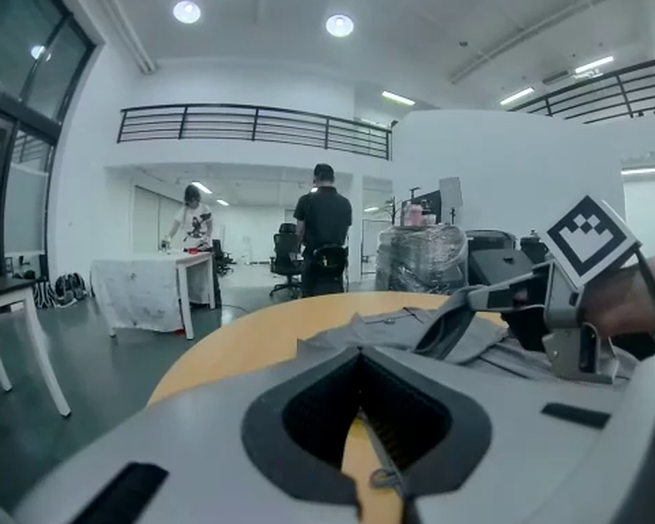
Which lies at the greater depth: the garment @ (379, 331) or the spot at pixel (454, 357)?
The garment @ (379, 331)

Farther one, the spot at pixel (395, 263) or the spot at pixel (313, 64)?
The spot at pixel (313, 64)

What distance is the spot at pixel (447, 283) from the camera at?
1.26 meters

